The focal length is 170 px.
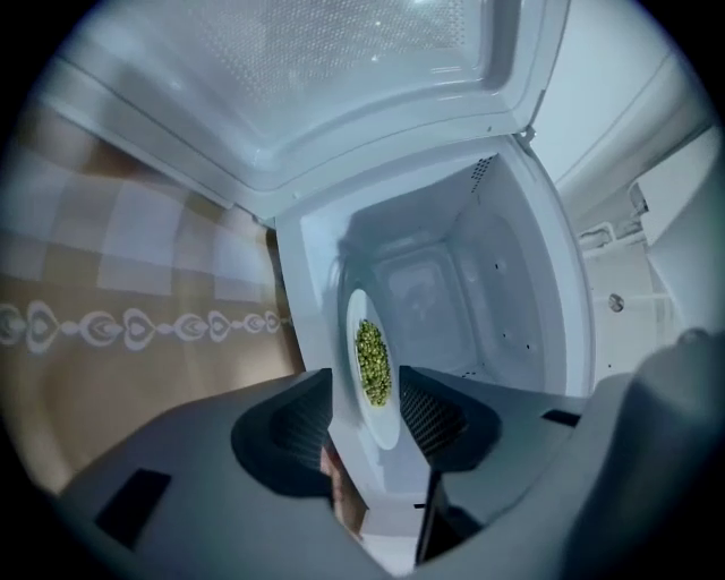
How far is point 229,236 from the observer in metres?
0.10

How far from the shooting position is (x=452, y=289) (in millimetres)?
304

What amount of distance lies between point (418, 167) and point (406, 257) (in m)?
0.20

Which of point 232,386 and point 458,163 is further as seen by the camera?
point 458,163

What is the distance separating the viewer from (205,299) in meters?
0.08

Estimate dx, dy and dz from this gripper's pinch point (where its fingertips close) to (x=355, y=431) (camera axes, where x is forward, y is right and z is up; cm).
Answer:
(0.4, -1.5, -6.1)

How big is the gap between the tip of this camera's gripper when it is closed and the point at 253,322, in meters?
0.09

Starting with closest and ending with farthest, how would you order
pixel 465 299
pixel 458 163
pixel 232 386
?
pixel 232 386 < pixel 458 163 < pixel 465 299

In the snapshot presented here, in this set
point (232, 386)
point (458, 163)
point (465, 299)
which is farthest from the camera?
point (465, 299)

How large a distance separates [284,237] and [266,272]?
1.30 inches

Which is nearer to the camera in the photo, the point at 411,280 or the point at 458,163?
the point at 458,163

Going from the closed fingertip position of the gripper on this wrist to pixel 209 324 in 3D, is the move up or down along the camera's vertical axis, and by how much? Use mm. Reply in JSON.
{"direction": "up", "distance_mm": 33}

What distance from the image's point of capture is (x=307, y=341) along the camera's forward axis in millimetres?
120

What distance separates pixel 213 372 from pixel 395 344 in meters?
0.29

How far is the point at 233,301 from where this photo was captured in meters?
0.10

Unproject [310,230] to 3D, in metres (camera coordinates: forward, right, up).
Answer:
(0.139, -0.046, 0.050)

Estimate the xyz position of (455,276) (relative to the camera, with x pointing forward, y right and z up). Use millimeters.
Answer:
(303, 175, 22)

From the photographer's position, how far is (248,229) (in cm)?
11.9

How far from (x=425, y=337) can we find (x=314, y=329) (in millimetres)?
249

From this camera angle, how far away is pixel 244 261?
110 millimetres

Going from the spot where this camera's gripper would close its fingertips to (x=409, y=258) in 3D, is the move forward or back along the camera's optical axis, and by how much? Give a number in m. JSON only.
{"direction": "forward", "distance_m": 0.203}

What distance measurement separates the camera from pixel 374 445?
115 millimetres

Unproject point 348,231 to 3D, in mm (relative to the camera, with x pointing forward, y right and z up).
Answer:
(181, -18, 63)

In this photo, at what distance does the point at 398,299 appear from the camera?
31.5 centimetres

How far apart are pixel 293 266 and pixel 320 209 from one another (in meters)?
0.06

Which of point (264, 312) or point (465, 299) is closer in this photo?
point (264, 312)

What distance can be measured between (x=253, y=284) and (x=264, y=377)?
0.07 m
